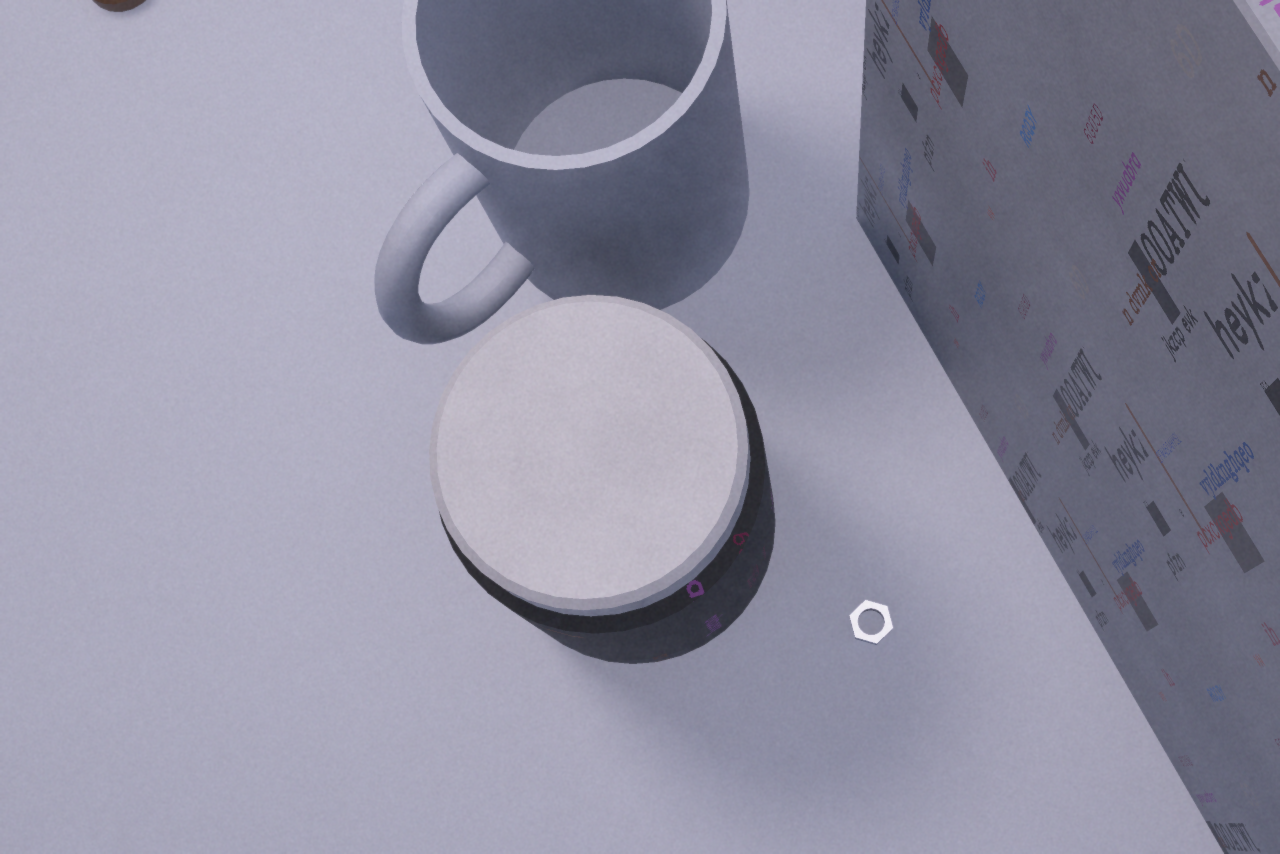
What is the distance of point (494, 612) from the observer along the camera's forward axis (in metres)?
0.465

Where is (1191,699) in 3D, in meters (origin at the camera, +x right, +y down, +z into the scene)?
(0.118, 0.058, 0.384)

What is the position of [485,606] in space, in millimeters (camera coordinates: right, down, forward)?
(-40, 46, 465)

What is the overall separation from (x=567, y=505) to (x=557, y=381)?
1.02 inches

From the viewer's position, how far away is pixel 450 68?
41.5 cm

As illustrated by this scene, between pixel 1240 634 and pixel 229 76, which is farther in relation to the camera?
pixel 229 76

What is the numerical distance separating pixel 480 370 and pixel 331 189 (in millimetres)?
142

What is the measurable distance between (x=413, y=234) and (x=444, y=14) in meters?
0.052

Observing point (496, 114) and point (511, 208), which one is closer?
point (511, 208)

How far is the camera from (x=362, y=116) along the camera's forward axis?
1.634 feet

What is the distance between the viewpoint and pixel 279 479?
47.8cm

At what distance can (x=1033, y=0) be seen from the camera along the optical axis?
0.846 feet

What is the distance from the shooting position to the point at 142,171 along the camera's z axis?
50.1cm

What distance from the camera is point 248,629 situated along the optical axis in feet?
1.543

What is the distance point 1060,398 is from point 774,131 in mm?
152

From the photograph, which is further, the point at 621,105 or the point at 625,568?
the point at 621,105

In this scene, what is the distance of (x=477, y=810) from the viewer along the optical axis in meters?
0.454

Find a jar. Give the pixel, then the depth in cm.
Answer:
(605, 478), 36.5 cm
